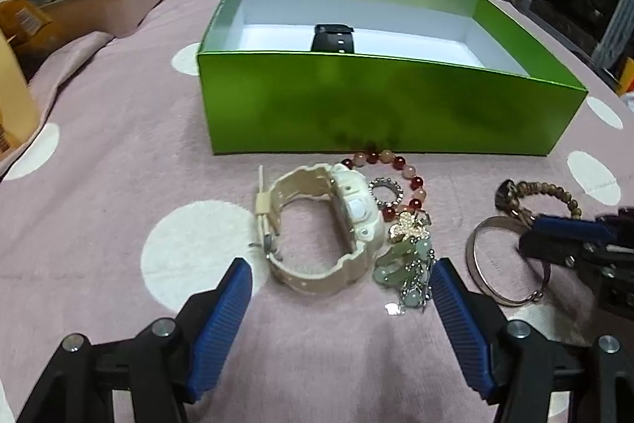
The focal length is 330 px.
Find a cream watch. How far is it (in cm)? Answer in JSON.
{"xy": [356, 210], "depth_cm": 14.5}
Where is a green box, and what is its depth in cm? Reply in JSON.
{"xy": [452, 76], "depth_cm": 18.2}
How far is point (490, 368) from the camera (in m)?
0.064
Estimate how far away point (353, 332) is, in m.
0.144
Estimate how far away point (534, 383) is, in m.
0.053
